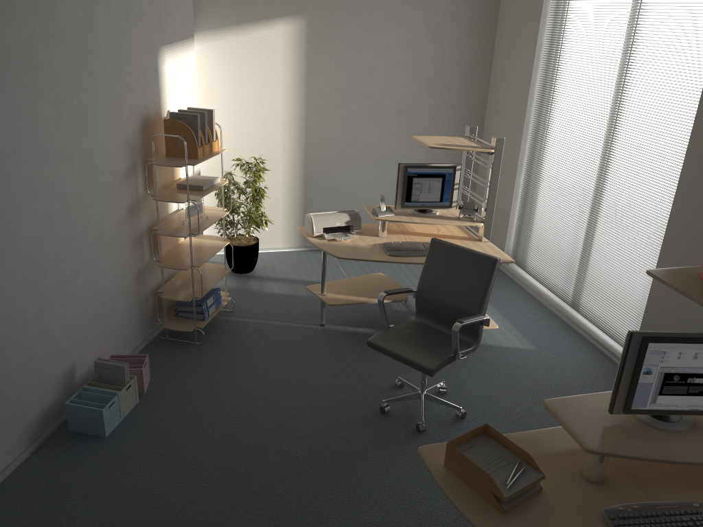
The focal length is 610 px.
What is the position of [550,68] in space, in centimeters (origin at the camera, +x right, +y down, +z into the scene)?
(177, -174, 543)

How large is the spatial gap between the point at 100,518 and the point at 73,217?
168cm

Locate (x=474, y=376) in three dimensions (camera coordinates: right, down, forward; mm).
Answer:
(884, 814, 4390)

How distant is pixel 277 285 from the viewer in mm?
5666

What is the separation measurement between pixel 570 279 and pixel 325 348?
89.3 inches

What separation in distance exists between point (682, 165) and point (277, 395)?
10.2 ft

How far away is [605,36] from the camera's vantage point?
4.71 meters

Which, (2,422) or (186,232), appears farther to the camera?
(186,232)

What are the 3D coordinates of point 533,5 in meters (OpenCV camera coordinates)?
(1.65, -2.34, 5.52)

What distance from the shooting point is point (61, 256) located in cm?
351

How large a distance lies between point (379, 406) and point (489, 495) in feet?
5.66

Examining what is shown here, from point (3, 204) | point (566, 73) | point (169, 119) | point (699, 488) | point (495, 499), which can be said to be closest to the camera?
point (495, 499)

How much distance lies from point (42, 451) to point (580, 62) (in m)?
4.81

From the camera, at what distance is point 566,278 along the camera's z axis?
5357mm

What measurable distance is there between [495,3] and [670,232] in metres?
3.18

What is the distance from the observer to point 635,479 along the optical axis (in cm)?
241

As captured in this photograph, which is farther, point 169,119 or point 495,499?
point 169,119

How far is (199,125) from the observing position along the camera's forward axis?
13.9 ft

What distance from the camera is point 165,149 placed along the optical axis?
14.9 ft

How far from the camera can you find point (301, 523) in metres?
3.06

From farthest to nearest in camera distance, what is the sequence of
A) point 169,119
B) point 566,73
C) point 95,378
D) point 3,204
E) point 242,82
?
point 242,82 → point 566,73 → point 169,119 → point 95,378 → point 3,204

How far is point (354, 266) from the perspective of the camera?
20.2 ft

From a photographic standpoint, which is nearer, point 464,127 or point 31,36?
point 31,36
